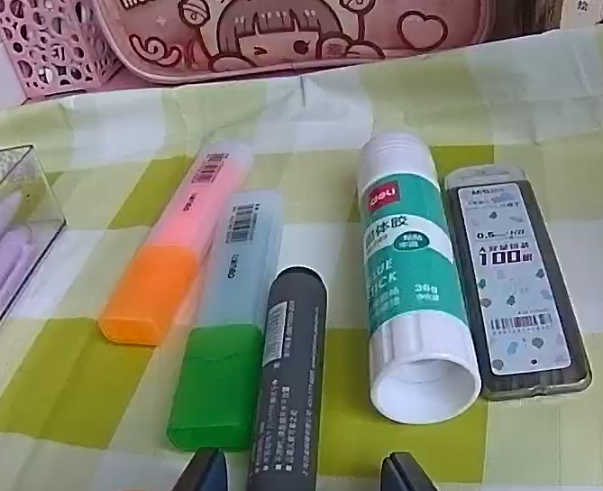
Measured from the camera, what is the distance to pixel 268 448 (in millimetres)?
158

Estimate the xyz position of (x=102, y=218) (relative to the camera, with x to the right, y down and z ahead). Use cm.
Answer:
(-9.2, -1.3, 30.3)

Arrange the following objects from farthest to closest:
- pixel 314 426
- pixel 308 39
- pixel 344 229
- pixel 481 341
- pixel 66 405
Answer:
pixel 308 39 → pixel 344 229 → pixel 66 405 → pixel 481 341 → pixel 314 426

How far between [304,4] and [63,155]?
0.155m

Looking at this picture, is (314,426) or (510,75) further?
(510,75)

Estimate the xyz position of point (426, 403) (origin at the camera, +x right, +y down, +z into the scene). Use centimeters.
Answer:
(3.4, 4.2, 17.5)

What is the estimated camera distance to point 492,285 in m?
0.210

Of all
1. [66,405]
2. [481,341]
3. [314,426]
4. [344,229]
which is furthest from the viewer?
[344,229]

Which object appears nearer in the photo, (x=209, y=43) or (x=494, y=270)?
(x=494, y=270)

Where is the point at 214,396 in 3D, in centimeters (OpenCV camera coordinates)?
(-2.5, 4.2, 18.6)

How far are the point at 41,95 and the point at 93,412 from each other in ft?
1.031

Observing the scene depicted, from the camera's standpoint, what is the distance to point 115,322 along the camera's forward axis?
0.731 ft

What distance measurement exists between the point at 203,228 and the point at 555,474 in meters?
0.156

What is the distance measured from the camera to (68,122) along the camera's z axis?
0.350m

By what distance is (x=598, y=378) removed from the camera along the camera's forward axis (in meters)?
0.178

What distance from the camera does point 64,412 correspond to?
21.1 centimetres

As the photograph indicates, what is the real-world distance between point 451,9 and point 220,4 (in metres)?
0.123

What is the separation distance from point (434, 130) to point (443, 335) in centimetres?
14.9

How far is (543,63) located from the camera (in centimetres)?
25.1

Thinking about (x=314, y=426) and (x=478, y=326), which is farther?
(x=478, y=326)

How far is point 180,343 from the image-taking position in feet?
0.740

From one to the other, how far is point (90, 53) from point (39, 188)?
0.541 feet

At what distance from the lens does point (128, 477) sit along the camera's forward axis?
185mm
